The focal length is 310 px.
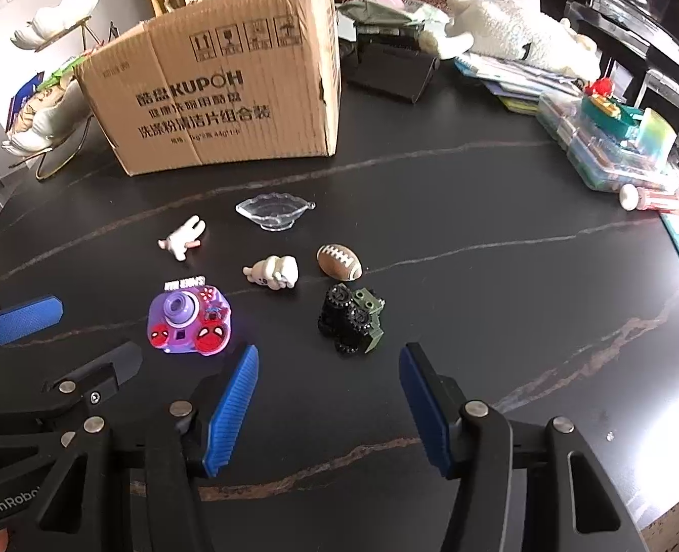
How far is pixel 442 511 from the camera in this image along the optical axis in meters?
0.126

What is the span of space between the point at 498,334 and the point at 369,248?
0.345ft

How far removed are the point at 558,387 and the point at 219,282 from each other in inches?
9.47

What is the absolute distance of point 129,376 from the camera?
0.375ft

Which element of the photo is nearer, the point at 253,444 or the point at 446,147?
the point at 253,444

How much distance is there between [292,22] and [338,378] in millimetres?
231

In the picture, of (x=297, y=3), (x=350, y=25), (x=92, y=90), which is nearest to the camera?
(x=297, y=3)

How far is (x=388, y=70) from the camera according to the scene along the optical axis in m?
0.323

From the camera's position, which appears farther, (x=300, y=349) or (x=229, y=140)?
(x=229, y=140)

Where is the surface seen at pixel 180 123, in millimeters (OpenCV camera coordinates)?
(-141, -135, 227)

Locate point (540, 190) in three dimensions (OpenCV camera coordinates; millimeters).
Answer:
(187, -76, 236)

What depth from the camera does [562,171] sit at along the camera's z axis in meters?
0.250

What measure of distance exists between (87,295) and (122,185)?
144mm

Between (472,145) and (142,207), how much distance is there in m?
0.334

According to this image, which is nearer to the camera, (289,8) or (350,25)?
(289,8)

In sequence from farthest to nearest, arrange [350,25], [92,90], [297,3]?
[350,25] > [92,90] > [297,3]

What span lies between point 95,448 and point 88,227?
30.7 centimetres

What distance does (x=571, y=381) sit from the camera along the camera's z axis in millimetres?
152

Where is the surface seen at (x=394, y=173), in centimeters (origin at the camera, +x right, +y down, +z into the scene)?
(4.7, -8.7, 25.3)

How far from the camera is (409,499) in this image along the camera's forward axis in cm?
13.2

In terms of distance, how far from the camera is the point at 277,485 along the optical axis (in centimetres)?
14.0

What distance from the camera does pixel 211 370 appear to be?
176mm

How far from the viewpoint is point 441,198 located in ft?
0.771
